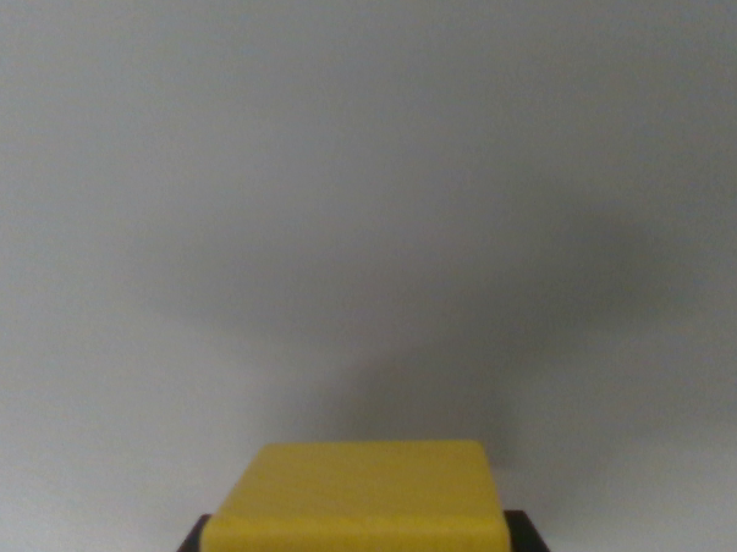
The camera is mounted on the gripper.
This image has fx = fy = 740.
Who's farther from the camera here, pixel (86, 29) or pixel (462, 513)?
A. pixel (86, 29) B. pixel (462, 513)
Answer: A. pixel (86, 29)
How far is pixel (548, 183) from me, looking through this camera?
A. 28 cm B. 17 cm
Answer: B. 17 cm
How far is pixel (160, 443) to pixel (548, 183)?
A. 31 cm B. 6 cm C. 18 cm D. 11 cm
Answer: D. 11 cm
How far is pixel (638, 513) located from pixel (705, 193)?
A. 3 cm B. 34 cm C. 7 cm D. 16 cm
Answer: C. 7 cm
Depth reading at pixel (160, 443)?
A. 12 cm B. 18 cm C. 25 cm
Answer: B. 18 cm
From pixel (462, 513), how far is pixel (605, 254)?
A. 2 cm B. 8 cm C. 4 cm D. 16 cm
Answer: B. 8 cm
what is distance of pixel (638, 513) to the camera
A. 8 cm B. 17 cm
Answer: B. 17 cm
